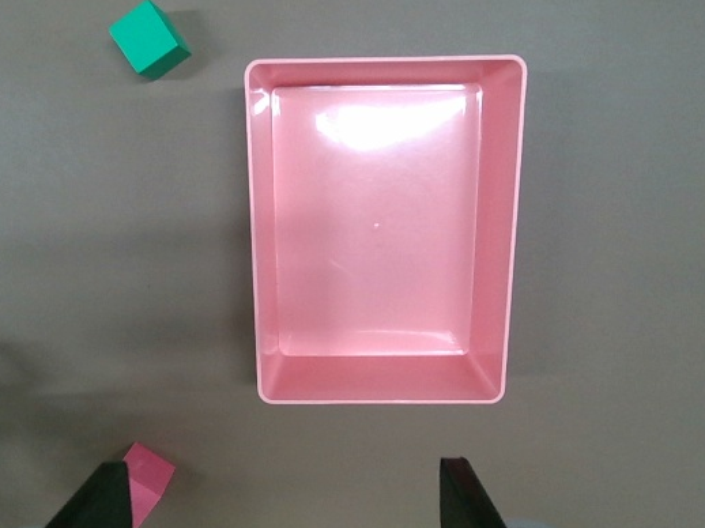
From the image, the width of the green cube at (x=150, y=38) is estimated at 56 millimeters.
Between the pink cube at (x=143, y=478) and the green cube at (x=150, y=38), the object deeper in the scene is the pink cube.
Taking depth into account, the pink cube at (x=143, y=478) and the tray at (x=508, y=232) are 484 millimeters apart.
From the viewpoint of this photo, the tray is 480 millimeters away.
